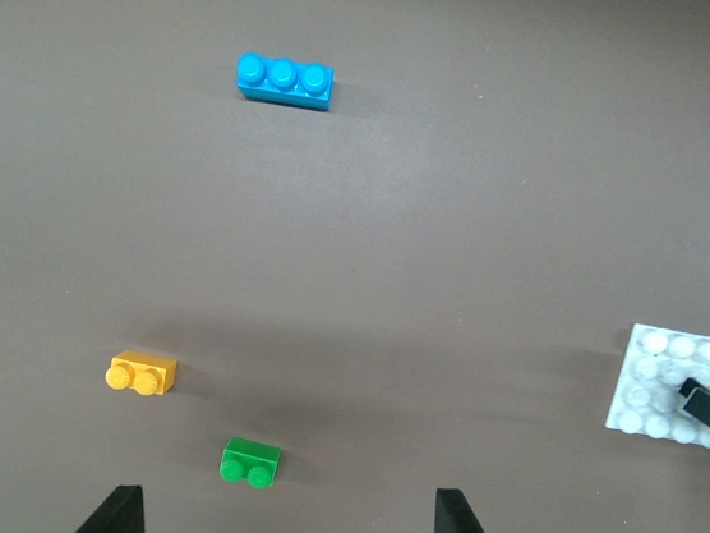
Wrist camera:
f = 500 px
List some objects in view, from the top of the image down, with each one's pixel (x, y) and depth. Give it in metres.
- blue toy brick: [289, 82], 0.490 m
- yellow toy brick: [146, 373], 0.538 m
- green toy brick: [253, 462], 0.559 m

